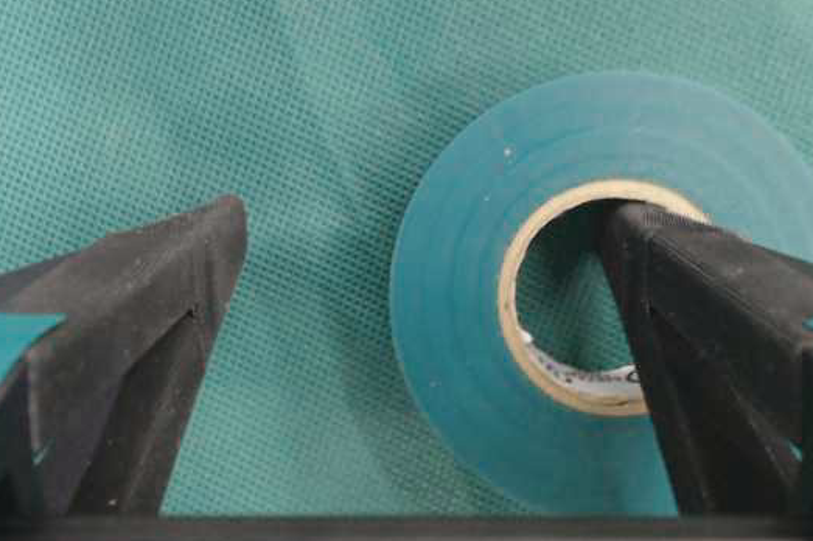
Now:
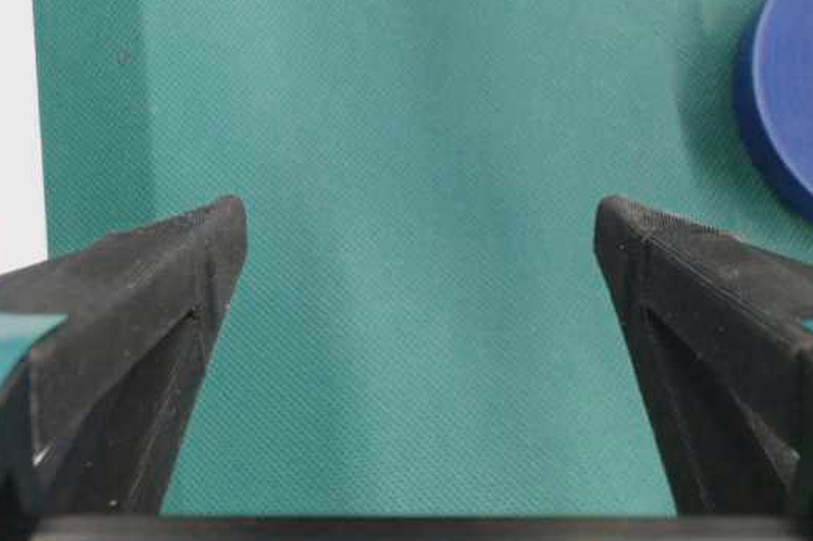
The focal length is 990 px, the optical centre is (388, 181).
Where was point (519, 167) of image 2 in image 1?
out of view
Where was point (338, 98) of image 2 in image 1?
out of view
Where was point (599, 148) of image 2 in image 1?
out of view
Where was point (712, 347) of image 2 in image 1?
on the gripper
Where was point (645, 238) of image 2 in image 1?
on the gripper
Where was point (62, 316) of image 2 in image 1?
on the gripper
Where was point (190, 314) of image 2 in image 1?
on the gripper
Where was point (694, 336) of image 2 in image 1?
on the gripper
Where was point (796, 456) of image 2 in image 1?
on the gripper
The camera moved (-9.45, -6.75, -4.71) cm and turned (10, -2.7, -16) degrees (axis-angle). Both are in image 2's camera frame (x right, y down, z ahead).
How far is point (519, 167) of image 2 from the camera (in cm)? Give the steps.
Match in image 1: out of view, so can't triangulate
Depth ≈ 23.9 cm
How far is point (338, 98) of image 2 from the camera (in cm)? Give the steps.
Match in image 1: out of view, so can't triangulate
Depth ≈ 24.5 cm
